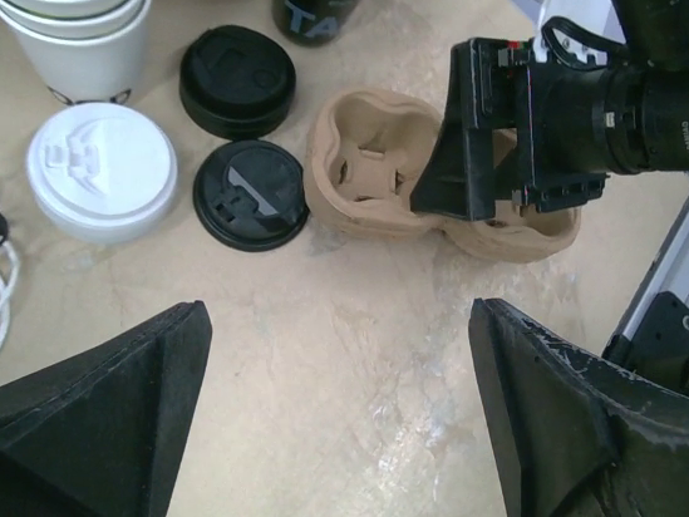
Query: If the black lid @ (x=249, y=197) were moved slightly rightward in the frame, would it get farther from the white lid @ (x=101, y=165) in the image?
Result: yes
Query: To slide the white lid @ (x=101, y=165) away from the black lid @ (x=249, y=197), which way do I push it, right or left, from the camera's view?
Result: left
